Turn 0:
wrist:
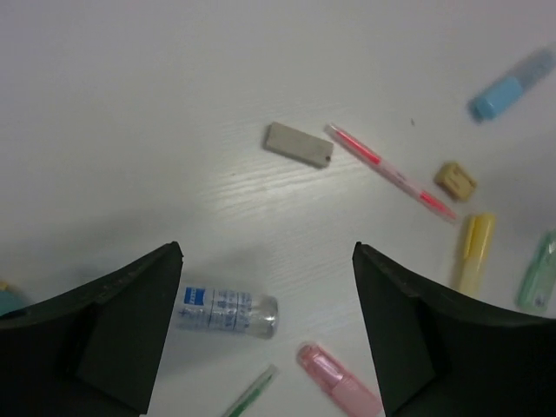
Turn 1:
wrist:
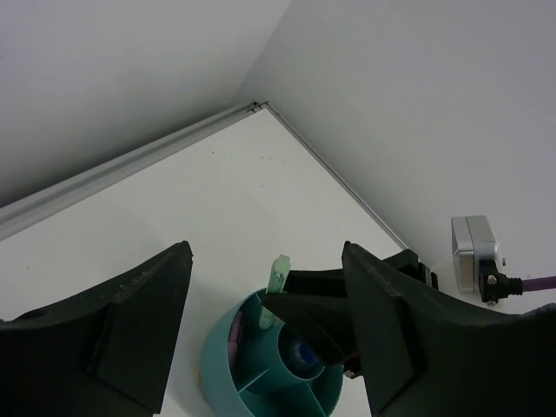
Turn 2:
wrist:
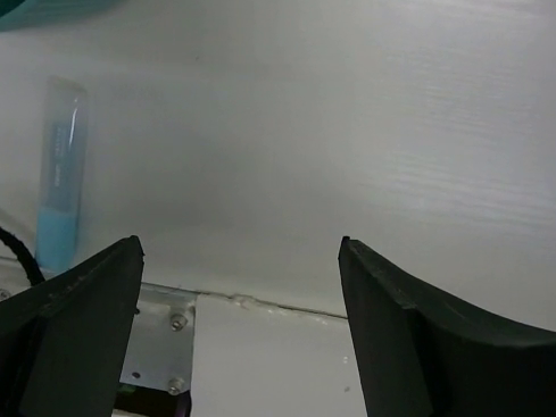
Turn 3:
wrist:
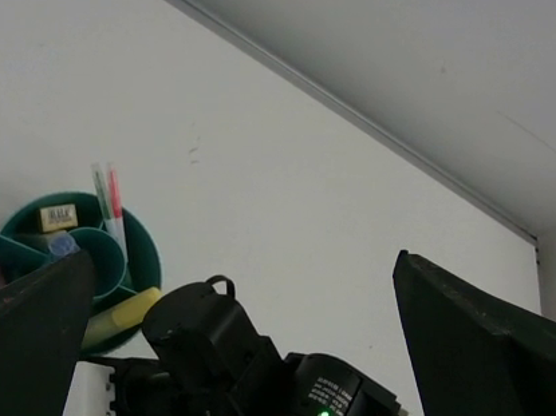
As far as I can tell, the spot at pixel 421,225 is 35in from the camera.
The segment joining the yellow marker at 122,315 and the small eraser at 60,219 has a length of 4in.
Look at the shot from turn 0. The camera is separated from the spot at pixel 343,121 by 12in.
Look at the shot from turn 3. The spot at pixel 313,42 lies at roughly 34in from the camera.
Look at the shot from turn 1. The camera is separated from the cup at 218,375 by 13in.
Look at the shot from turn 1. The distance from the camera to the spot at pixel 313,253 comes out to 23in.
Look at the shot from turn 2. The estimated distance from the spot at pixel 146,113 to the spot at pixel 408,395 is 8in.
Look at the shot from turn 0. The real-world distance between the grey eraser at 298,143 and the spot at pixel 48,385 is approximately 9in.
